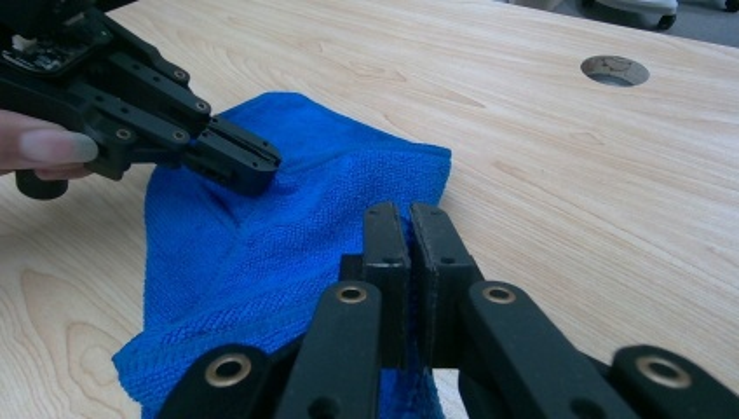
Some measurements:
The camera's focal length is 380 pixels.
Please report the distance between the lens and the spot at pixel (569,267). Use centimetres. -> Approx. 19.1 centimetres
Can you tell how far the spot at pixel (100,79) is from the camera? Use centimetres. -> Approx. 19.3 centimetres
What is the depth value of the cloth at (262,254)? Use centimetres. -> Approx. 19.1 centimetres
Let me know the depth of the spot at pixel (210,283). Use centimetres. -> Approx. 18.9 centimetres
